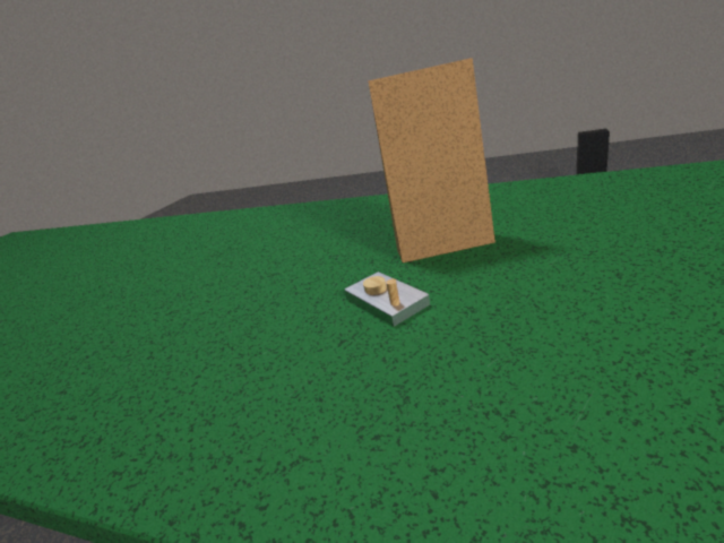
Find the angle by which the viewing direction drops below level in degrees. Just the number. 26
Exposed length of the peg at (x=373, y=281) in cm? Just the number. 1
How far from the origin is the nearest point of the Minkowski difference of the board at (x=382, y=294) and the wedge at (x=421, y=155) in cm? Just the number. 5
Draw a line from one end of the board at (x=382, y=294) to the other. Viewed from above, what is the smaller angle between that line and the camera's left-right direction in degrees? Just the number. 54
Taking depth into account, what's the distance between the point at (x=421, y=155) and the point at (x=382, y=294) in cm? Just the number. 18
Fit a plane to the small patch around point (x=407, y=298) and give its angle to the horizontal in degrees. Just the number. 1
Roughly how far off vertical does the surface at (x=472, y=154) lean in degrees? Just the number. 10
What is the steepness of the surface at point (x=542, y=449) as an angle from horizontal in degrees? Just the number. 0
